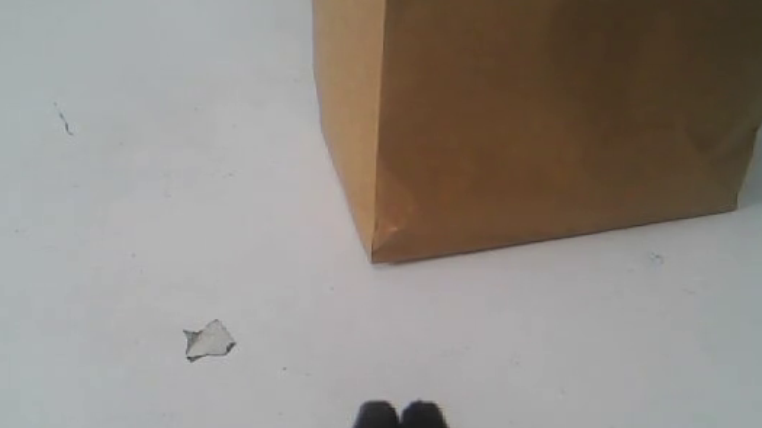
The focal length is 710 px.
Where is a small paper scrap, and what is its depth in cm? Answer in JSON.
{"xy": [211, 341], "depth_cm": 30.6}
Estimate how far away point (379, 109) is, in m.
0.287
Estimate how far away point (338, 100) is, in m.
0.357
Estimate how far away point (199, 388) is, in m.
0.287
